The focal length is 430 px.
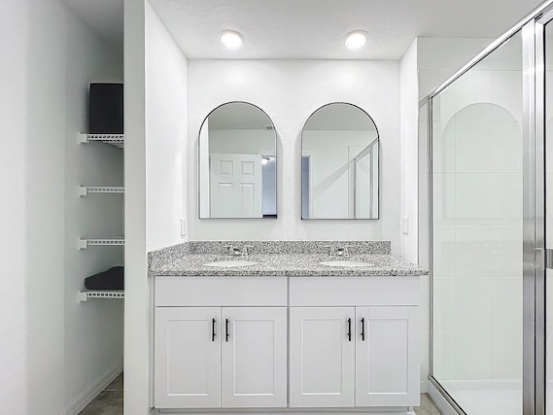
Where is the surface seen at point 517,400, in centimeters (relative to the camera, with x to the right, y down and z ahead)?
(100, 80, 175)

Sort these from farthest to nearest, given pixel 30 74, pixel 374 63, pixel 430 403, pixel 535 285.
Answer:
pixel 374 63
pixel 430 403
pixel 30 74
pixel 535 285

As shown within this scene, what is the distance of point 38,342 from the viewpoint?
217 cm

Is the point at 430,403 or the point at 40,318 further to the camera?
the point at 430,403

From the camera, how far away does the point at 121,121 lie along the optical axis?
258cm

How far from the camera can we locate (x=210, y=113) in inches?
125

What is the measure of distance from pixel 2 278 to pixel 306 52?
2271 millimetres

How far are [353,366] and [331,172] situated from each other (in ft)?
4.49

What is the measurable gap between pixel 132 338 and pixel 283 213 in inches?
53.3

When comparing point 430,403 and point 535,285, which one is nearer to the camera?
point 535,285

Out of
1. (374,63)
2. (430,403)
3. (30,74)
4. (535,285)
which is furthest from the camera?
(374,63)

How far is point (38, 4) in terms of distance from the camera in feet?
7.22

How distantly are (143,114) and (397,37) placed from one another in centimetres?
165

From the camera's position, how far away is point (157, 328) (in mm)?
2420

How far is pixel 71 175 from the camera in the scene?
8.22ft

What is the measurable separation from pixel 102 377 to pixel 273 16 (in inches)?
100

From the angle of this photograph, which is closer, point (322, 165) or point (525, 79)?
point (525, 79)

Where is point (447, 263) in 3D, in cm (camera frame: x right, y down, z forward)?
(103, 34, 254)

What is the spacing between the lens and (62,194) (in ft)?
7.91

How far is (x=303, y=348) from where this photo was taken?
2415 millimetres

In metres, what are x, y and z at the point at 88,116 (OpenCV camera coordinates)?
(-1.14, -0.56, 2.67)

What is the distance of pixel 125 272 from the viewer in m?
2.35

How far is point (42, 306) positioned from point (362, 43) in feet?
7.90
